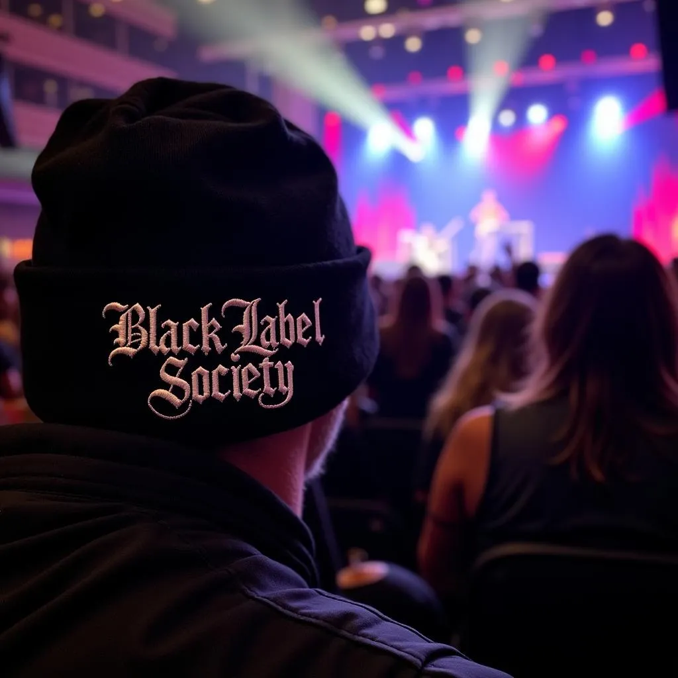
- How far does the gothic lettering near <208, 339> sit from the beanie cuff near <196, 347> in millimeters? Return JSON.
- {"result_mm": 9}
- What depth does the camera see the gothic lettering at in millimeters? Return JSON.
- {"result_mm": 632}
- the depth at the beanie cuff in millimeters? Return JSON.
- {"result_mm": 631}
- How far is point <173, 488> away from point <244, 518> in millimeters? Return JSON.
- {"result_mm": 46}
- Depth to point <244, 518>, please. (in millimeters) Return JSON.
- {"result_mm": 603}
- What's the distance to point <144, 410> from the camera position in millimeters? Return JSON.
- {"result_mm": 629}
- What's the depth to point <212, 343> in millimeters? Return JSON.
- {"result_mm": 633}
